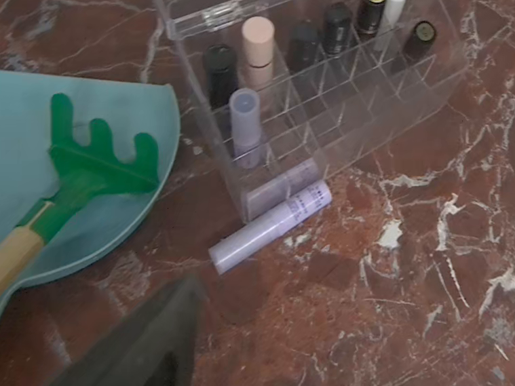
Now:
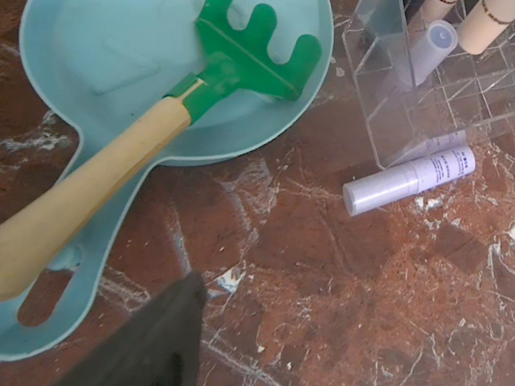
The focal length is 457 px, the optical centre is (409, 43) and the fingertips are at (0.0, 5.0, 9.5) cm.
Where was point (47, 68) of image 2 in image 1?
out of view
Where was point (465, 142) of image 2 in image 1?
[319, 177]
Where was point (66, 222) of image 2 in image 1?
out of view
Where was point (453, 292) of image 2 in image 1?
[330, 311]
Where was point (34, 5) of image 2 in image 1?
out of view
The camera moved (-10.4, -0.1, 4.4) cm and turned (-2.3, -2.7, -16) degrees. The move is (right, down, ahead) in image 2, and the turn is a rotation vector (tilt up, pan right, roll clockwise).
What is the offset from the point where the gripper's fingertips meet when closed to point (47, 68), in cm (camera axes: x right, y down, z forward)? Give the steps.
Match in image 1: out of view, so can't triangulate
Depth ≈ 21.8 cm
Right of the camera = (x - centre x) · depth / focal length = (47 - 409) · 21.8 / 457 = -17.3 cm
Down from the camera = (y - centre y) · depth / focal length = (68 - 43) · 21.8 / 457 = 1.2 cm
Offset = (right, down, depth) - fingertips = (-17.3, 1.2, 21.8) - (0.0, 5.0, 9.5) = (-17.3, -3.8, 12.3) cm
Would the fingertips close on that exact spot? no
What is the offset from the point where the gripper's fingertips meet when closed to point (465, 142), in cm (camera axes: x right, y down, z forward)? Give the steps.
Match in image 1: (319, 177)
Lens distortion: small
With the camera's turn undone = (319, 177) rotated by (2.3, 2.7, 16) degrees = (312, 130)
Parallax in x = 312 - 465 = -153 px
Pixels from centre = 312 - 409 = -97 px
Depth = (focal length · move right - pixels from centre · move ahead) / parallax = (457 · (-10.4) - (-97) · 4.4) / (-153) = (-4752.8 - (-426.8)) / (-153) = -4326 / (-153) = 28.3 cm
Right of the camera ≈ 3.4 cm
Down from the camera ≈ 5.8 cm
Offset = (right, down, depth) - fingertips = (3.4, 5.8, 28.3) - (0.0, 5.0, 9.5) = (3.4, 0.8, 18.8) cm
Would the fingertips close on that exact spot? no
